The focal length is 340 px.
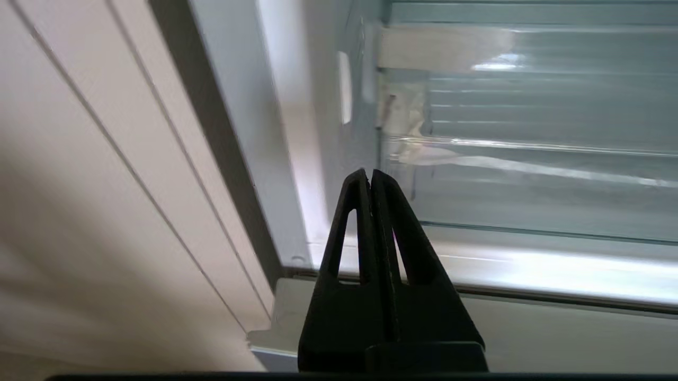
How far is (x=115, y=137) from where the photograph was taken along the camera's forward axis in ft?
0.786

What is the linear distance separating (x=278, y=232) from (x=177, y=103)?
117 mm

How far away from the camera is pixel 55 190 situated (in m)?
0.300

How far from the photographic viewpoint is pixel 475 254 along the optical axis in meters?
0.249

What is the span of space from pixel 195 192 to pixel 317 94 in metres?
0.155

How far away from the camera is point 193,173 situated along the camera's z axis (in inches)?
10.28

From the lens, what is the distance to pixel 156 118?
22.1 centimetres

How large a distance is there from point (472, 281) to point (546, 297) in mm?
60

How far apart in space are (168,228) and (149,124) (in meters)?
0.130

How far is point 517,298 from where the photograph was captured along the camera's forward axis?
0.900 feet

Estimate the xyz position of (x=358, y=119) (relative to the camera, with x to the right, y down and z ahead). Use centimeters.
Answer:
(1.0, -4.0, 19.2)

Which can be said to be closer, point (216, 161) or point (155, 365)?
point (216, 161)

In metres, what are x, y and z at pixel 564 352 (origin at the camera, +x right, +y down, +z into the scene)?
(0.158, 0.113, 0.239)

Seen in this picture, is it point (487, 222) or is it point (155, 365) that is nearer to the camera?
point (487, 222)

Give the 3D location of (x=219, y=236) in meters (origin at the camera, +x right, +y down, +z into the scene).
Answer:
(-0.113, 0.042, 0.324)

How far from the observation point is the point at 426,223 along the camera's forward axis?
9.87 inches

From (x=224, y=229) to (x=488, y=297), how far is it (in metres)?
0.231

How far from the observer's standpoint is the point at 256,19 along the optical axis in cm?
14.3

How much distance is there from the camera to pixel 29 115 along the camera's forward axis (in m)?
0.234

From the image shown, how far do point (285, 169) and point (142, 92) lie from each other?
3.81 inches
